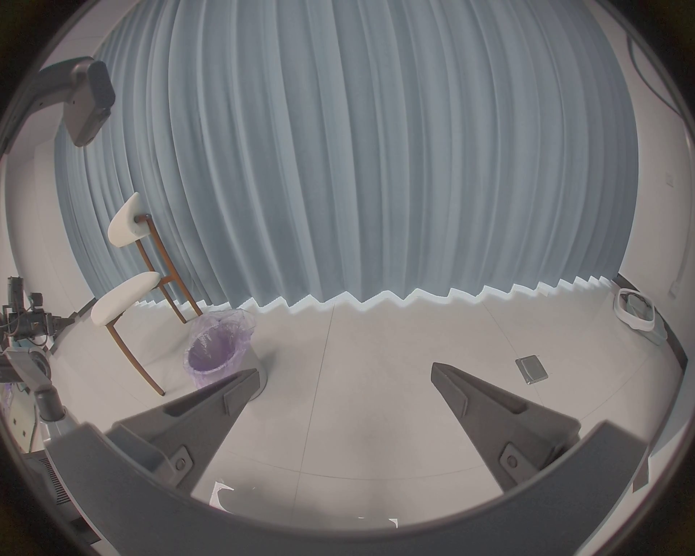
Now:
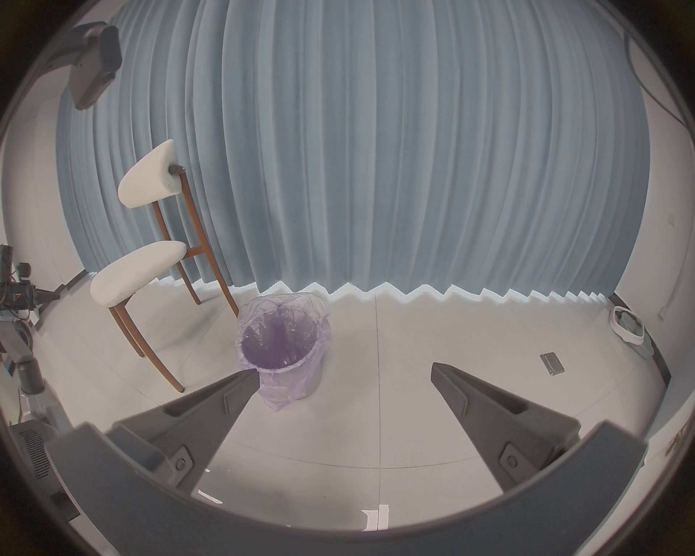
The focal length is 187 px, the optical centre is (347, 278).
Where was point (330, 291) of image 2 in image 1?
[291, 304]
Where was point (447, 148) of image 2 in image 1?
[374, 149]
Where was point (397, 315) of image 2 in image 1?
[351, 325]
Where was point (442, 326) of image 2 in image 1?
[396, 334]
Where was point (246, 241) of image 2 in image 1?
[213, 266]
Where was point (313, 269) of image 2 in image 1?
[277, 285]
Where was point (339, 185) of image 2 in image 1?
[279, 207]
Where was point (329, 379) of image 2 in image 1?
[273, 386]
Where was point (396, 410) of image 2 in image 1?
[327, 419]
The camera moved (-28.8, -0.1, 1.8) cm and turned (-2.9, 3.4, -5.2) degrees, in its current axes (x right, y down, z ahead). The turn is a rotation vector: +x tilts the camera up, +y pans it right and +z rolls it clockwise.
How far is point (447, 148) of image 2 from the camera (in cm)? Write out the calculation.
In image 1: (374, 149)
Lens distortion: too large to triangulate
Estimated depth: about 60.2 cm
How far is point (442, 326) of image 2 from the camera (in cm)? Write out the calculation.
In image 1: (396, 334)
Lens distortion: too large to triangulate
Estimated depth: about 78.0 cm
